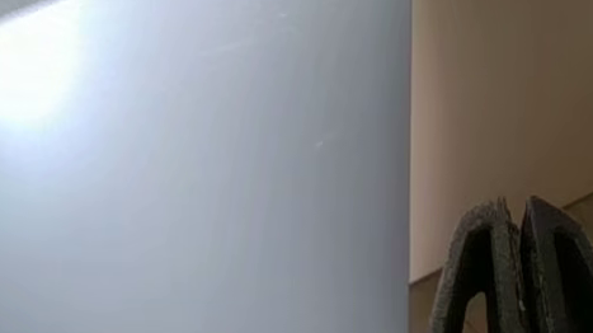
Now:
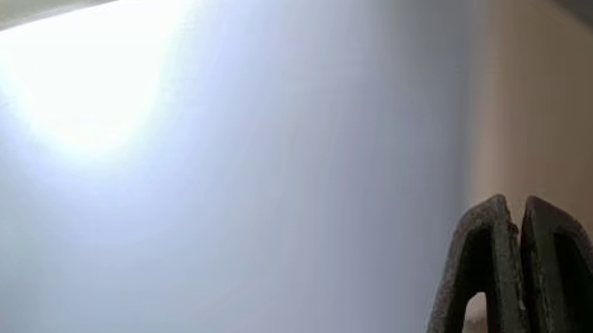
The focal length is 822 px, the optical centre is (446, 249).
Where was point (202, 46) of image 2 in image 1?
[137, 8]
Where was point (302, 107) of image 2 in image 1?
[240, 69]
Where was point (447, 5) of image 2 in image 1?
out of view
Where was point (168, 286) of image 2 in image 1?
[113, 251]
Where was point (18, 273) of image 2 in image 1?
out of view
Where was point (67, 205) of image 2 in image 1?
[7, 170]
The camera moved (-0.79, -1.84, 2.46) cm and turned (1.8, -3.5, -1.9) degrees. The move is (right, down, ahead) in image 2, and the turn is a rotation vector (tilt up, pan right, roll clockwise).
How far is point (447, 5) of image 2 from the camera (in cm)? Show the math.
Match in image 1: out of view, so can't triangulate
Estimated depth ≈ 78.7 cm
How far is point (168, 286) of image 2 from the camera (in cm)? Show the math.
Match in image 1: (113, 251)
Lens distortion: small
With the camera's turn undone = (113, 251) rotated by (-1.8, 3.5, 1.9) degrees = (170, 267)
Shift in y = 267 - 286 = -19 px
Pixels from centre = 267 - 249 = 18 px
Depth = (focal length × move down - pixels from centre × move ahead) / shift = (822 × (-1.84) - 18 × 2.46) / (-19) = (-1512.48 - 44.28) / (-19) = -1556.76 / (-19) = 81.9 cm
